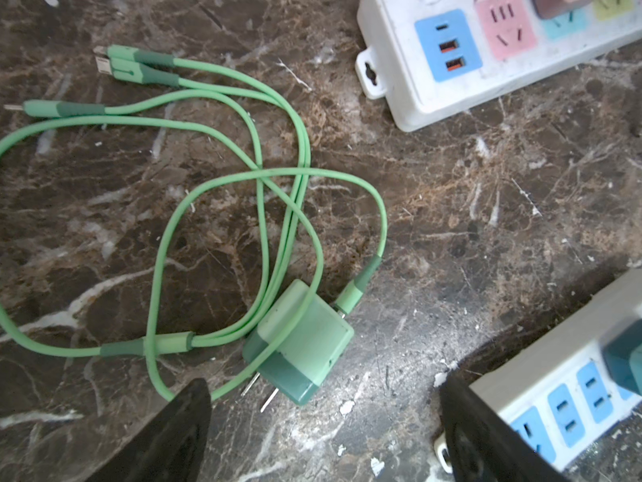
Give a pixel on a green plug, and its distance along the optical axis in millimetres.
(302, 342), 134 millimeters
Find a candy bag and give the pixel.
not visible
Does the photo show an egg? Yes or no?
no
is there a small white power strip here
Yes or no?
yes
